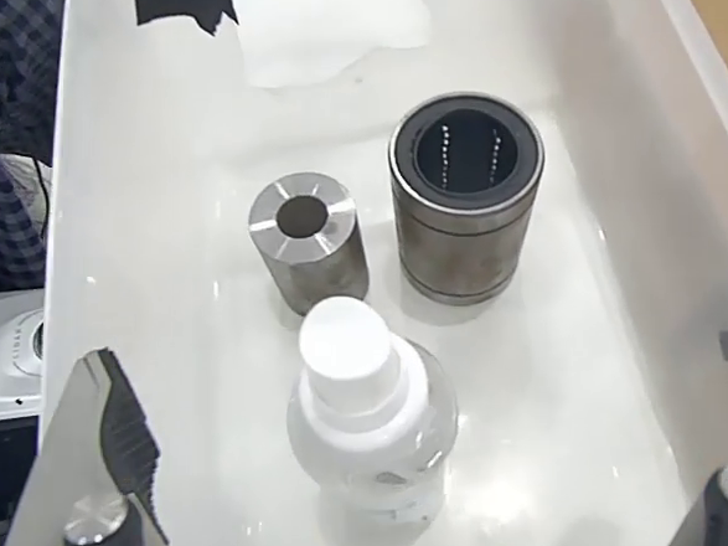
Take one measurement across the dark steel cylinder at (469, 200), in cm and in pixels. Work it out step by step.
Actual size ≈ 4.6 cm
Edge pixels: (392, 180), (528, 216)
Apparent size = √((528 − 392)² + (216 − 180)²) = 141 px
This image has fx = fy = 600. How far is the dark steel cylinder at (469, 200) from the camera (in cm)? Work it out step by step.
Depth = focal length × actual size / apparent size = 600 × 4.6 / 141 = 19.6 cm
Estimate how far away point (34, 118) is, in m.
0.595
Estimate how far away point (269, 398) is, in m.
0.235
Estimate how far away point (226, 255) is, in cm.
26.1
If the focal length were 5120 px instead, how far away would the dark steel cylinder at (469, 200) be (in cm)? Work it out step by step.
Depth = focal length × actual size / apparent size = 5120 × 4.6 / 141 = 167.0 cm
